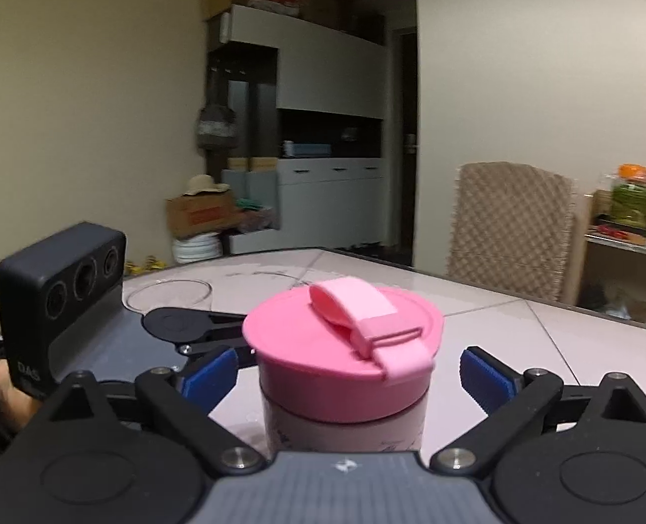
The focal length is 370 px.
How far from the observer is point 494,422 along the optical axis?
6.4cm

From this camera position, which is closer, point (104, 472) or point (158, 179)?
point (104, 472)

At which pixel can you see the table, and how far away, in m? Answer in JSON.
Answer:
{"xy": [568, 351], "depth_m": 0.355}

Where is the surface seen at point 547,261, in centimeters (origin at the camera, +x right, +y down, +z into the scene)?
(69.1, -0.3, 99.1)

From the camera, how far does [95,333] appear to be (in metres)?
0.166

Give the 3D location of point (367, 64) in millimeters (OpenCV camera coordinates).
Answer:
(340, -1623, 2709)

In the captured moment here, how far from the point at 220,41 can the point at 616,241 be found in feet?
7.580

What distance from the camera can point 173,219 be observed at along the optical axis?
2.077 meters

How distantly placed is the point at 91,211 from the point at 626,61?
8.532ft

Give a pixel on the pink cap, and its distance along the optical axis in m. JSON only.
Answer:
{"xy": [341, 341], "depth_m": 0.146}

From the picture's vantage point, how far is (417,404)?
0.146 meters

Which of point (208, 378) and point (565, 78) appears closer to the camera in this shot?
point (208, 378)

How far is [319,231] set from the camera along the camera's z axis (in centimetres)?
274.5

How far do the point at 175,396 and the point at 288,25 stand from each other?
2.632 meters

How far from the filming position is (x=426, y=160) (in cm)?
141.4

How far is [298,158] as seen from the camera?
2.584 meters

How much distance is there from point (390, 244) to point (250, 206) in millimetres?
1386

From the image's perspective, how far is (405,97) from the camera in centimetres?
292.8

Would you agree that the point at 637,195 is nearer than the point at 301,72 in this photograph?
Yes
